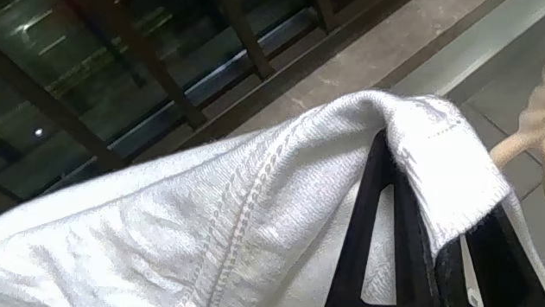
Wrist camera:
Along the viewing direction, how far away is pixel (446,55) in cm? Its depth is about 100.0 centimetres.
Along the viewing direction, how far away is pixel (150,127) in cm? Its depth is about 91.8 centimetres.
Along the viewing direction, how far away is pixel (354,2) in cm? Its depth is about 93.0 centimetres.
